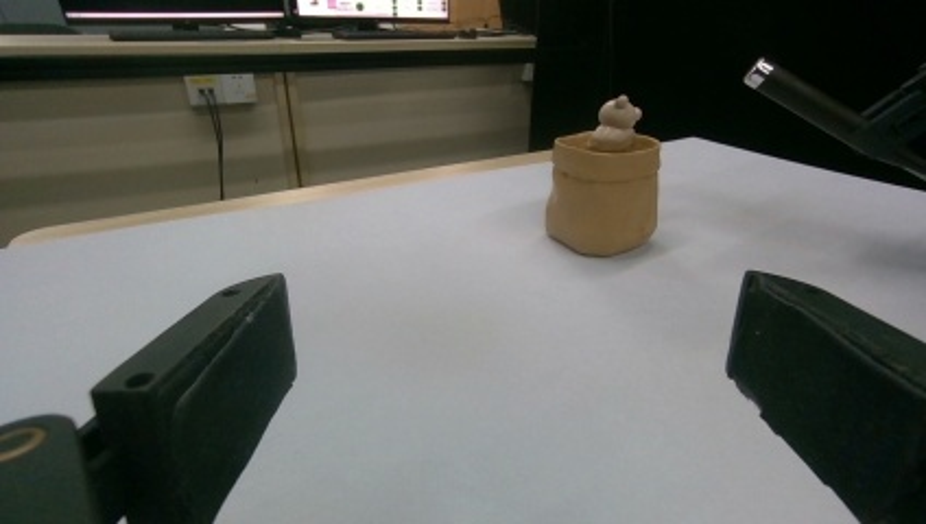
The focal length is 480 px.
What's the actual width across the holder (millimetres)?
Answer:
74
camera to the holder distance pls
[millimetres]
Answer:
324
